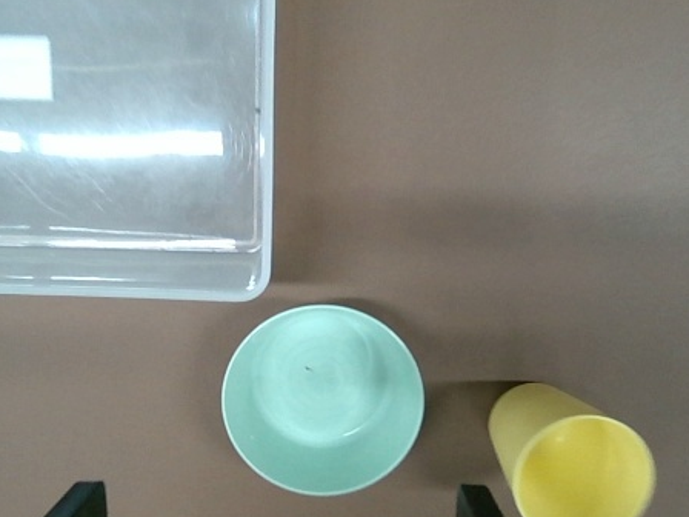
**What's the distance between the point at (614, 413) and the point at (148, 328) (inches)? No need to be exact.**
It's about 13 inches.

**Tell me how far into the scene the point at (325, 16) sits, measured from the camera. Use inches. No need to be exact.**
It's about 14 inches away.

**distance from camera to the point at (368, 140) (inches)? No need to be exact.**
Approximately 15 inches.

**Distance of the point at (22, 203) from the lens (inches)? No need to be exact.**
About 14 inches.

